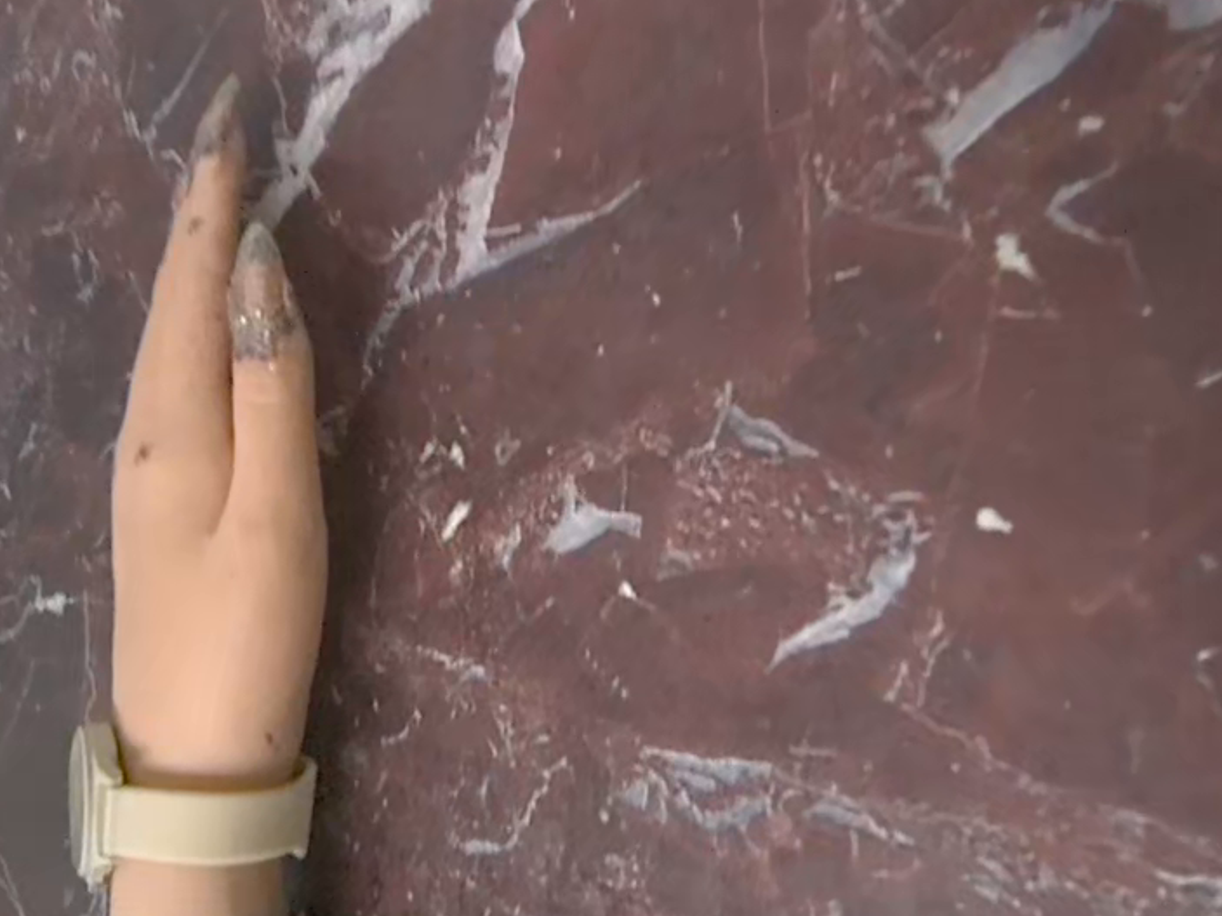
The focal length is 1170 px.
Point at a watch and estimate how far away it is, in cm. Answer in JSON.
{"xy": [221, 828], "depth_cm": 26.3}
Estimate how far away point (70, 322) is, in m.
0.407
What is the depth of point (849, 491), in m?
0.208
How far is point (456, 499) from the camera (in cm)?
27.3
